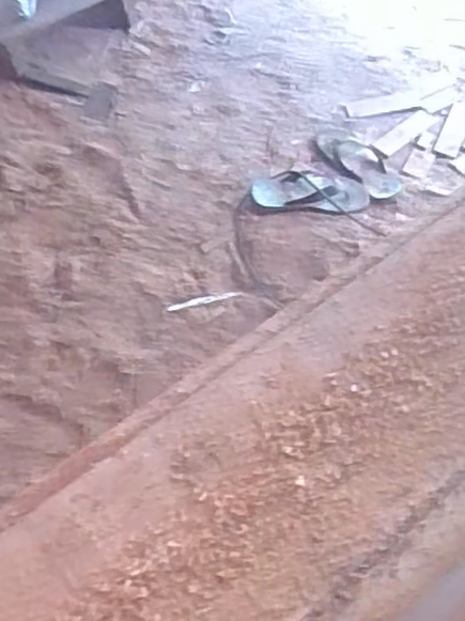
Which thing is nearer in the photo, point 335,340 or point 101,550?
point 101,550

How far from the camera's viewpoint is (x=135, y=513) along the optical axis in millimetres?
452

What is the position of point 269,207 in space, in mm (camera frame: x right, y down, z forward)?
(80, -218, 1483)

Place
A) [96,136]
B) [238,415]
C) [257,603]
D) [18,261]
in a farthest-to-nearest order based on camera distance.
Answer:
1. [96,136]
2. [18,261]
3. [238,415]
4. [257,603]

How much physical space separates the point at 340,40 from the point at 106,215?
2.386ft

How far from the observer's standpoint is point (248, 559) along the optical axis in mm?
433

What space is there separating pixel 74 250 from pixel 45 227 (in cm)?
8.9

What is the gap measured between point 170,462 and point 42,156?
4.292 feet

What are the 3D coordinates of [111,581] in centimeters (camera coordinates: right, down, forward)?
(-6.9, 15.7, 42.8)

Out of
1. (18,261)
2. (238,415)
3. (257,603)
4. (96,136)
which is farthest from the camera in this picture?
(96,136)

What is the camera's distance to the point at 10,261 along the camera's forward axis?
148.1 centimetres

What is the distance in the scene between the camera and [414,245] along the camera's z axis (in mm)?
547

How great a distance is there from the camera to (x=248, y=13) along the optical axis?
1789 millimetres

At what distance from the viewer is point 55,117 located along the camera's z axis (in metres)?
1.663

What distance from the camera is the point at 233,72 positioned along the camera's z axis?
171.5 centimetres

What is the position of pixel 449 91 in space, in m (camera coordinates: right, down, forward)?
(0.502, -0.508, 1.575)

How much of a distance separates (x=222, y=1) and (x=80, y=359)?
1053 millimetres

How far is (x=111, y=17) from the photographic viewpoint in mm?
1812

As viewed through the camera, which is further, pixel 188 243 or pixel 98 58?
pixel 98 58

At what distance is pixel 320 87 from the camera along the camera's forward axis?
1630mm

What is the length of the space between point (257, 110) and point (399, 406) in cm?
128.0

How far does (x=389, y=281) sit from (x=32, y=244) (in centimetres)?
111.6
